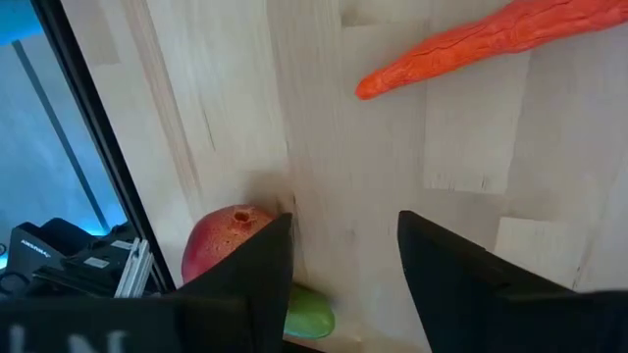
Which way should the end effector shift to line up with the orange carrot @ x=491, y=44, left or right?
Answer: right
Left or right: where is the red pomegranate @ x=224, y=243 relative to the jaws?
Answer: left
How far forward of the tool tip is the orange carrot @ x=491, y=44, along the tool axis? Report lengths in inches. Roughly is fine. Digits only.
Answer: 2
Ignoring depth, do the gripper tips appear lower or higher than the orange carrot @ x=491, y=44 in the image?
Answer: lower
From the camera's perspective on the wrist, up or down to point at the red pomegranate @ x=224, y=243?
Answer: down
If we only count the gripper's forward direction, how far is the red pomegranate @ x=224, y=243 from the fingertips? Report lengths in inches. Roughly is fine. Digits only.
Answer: 4
